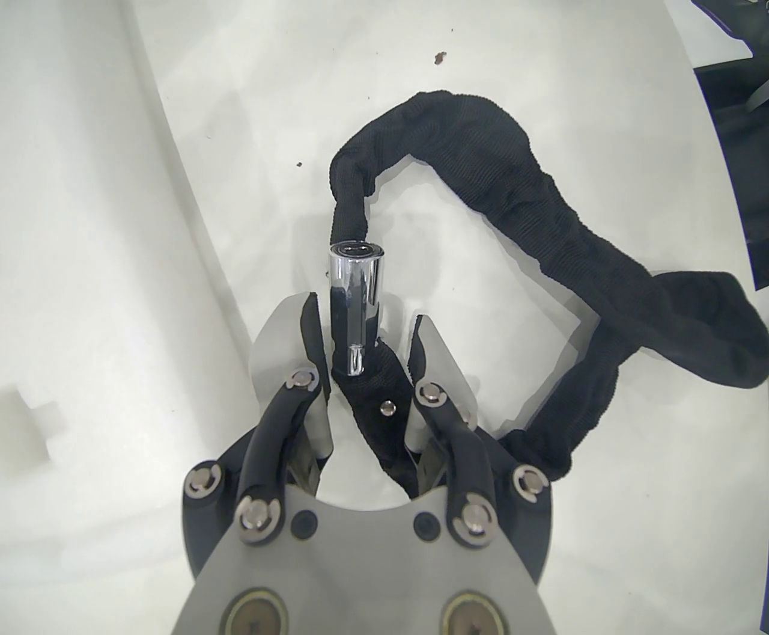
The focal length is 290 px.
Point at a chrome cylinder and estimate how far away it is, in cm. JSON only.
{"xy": [354, 306], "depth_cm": 9.9}
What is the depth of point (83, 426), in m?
0.109
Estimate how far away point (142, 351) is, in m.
0.103
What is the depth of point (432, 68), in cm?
12.9
